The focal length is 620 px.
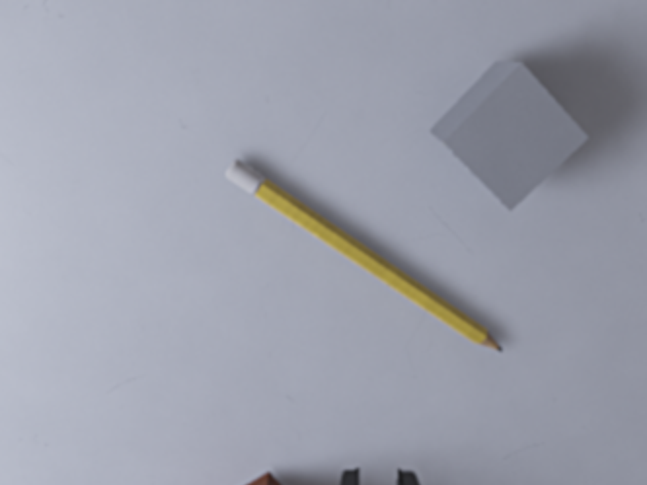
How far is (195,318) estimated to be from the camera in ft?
0.824

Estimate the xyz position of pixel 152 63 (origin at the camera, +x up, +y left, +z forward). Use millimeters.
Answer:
(61, 59, 225)

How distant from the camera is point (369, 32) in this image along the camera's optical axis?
0.220 meters

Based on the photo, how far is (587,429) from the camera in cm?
26.2

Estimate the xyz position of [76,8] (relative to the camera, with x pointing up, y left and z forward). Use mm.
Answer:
(77, 83, 220)

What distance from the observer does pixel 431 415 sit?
10.31 inches

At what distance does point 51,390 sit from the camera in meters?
0.262

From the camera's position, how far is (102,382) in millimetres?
260

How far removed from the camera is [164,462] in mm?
271

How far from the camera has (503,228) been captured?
0.782ft

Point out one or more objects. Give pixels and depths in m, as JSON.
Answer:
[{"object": "cube", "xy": [509, 133], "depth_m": 0.197}, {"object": "pencil", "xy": [357, 254], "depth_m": 0.234}]
